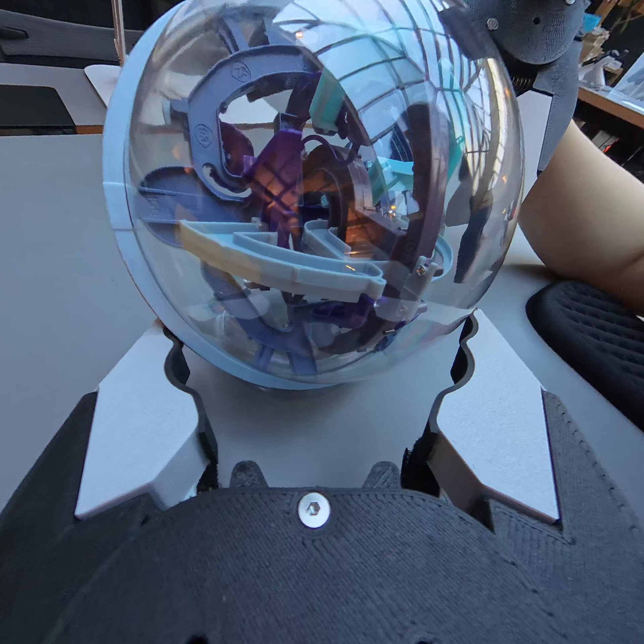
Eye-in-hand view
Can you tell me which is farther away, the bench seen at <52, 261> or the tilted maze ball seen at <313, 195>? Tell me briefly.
the bench
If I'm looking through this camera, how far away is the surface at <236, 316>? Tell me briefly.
Roughly 0.091 meters.
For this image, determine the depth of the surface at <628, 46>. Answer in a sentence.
It's about 4.627 meters away.
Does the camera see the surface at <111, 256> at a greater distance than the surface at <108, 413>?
Yes
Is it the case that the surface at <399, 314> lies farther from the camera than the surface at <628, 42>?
No
